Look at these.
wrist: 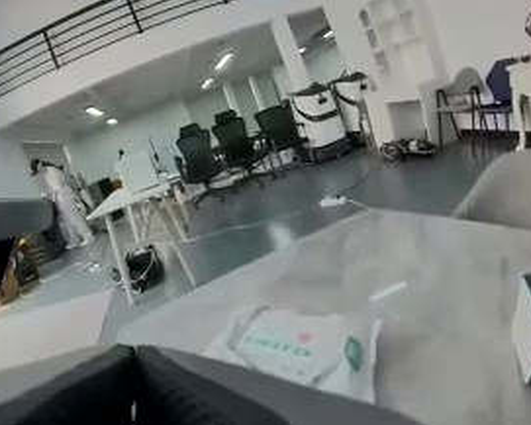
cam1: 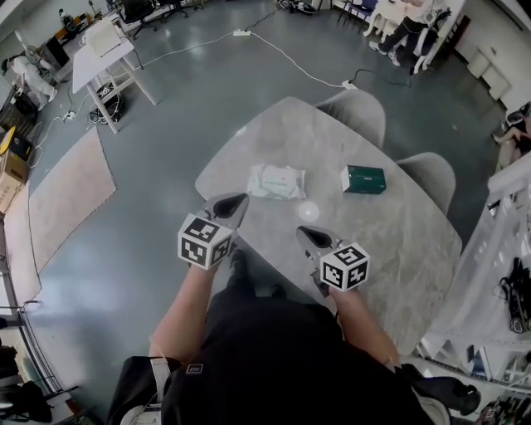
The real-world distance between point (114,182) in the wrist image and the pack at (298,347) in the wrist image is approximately 23 ft.
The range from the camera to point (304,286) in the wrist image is 2 ft.
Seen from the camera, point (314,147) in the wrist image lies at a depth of 16 ft.
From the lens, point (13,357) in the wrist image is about 5 ft away.
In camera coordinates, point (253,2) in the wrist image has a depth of 16 ft.
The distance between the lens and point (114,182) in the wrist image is 21 ft.
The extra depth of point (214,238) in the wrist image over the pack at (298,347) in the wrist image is 9 ft.
